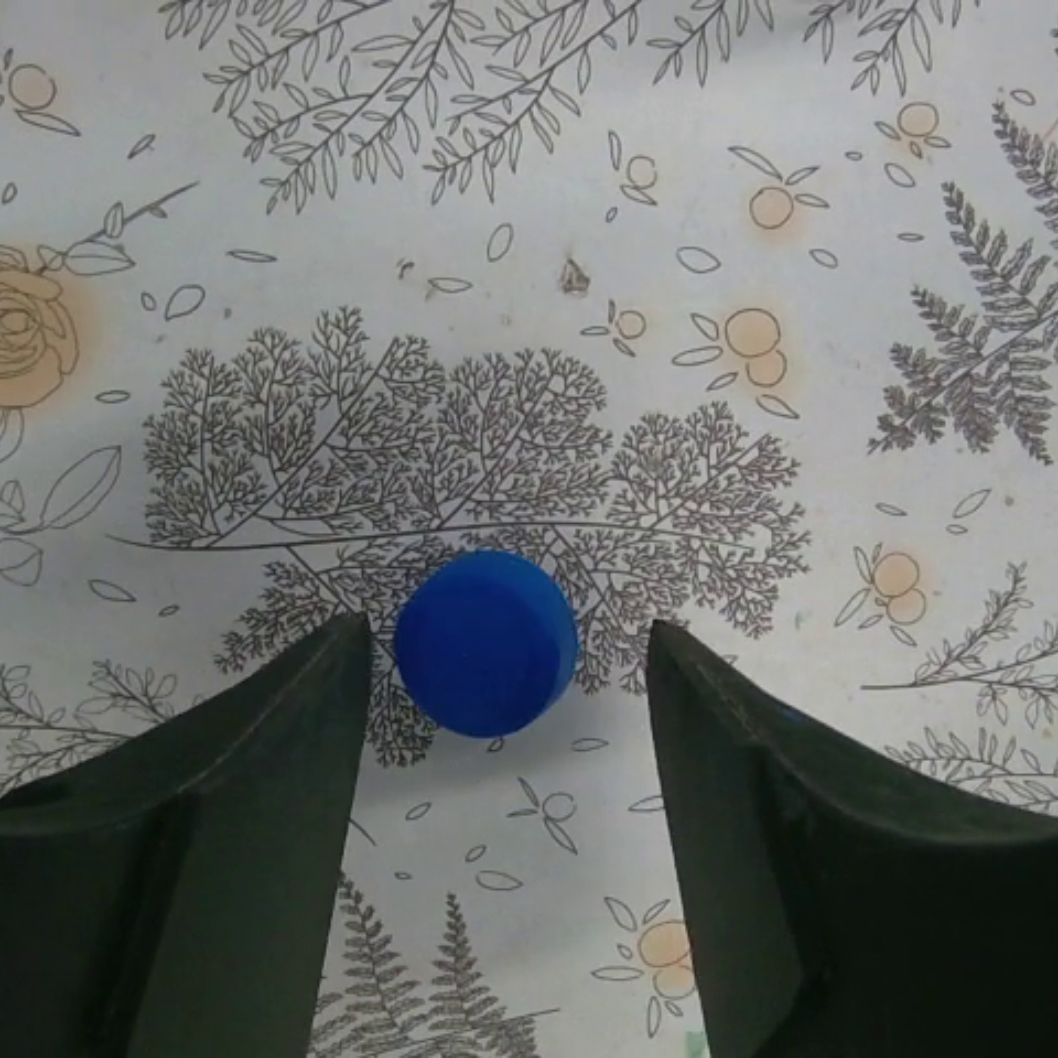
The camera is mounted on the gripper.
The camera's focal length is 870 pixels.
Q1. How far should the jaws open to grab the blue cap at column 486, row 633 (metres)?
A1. ~0.03 m

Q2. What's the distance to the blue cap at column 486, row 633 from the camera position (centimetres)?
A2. ~15 cm

